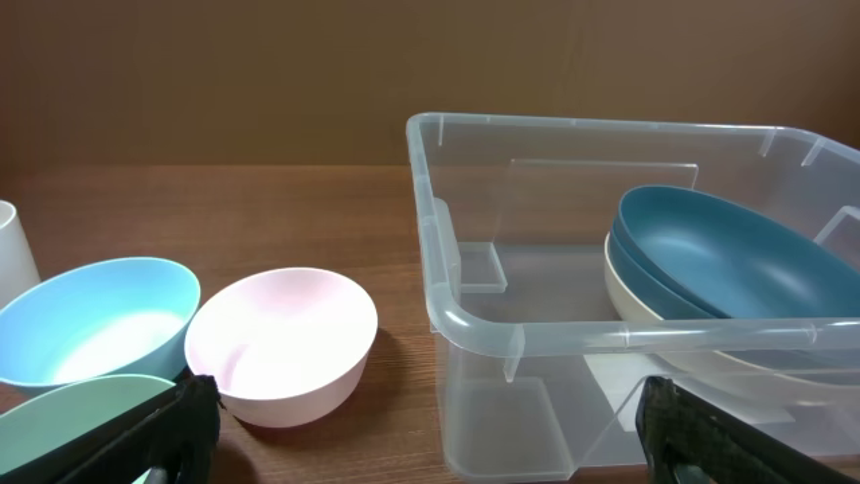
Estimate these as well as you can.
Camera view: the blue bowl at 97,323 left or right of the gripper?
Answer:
Left for the blue bowl at 97,323.
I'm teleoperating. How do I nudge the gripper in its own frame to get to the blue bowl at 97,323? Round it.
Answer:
Move the gripper 25 centimetres left, 13 centimetres down and 19 centimetres forward.
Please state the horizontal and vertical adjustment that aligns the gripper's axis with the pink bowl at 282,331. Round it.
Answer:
You'd move 11 centimetres left and 13 centimetres down.
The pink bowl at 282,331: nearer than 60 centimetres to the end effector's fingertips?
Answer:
Yes.
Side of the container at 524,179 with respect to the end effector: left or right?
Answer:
right
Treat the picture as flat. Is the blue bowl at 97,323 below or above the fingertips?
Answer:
In the picture, the blue bowl at 97,323 is above the fingertips.
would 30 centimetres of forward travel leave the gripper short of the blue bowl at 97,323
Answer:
No.
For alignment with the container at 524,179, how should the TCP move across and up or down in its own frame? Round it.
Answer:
The alignment correction needed for the container at 524,179 in the gripper's frame is 9 centimetres right and 5 centimetres down.
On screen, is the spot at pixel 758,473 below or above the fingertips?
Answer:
In the picture, the spot at pixel 758,473 is below the fingertips.
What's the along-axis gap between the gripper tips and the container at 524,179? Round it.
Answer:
32 centimetres ahead.
